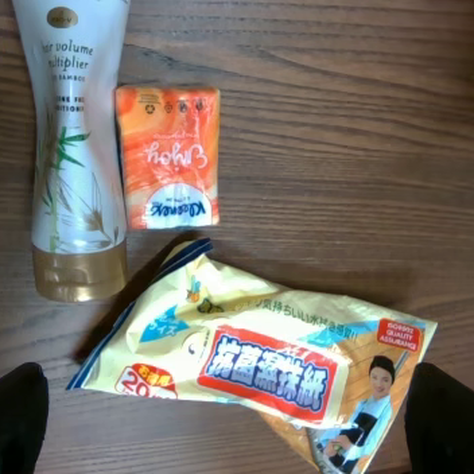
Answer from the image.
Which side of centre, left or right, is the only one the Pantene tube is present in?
Left
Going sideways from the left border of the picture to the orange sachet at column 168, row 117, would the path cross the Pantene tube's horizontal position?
Yes
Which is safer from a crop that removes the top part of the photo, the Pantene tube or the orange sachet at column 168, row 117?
The orange sachet
